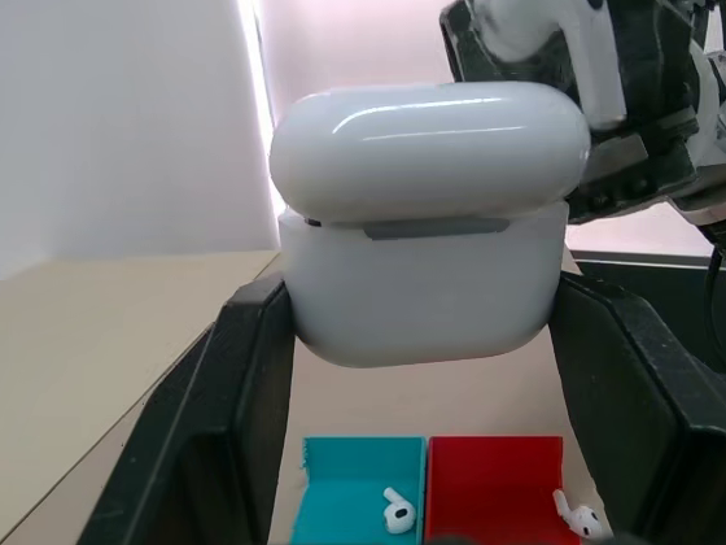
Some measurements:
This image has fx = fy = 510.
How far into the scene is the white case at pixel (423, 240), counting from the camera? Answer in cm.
around 8.4 centimetres
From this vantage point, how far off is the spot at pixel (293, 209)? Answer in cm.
around 8.1 centimetres
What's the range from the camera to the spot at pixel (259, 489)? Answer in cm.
around 6.9 centimetres
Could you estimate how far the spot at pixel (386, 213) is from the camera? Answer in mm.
around 77 millimetres
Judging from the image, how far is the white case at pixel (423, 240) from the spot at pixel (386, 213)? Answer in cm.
around 1.0 centimetres
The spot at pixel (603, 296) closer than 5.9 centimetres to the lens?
no
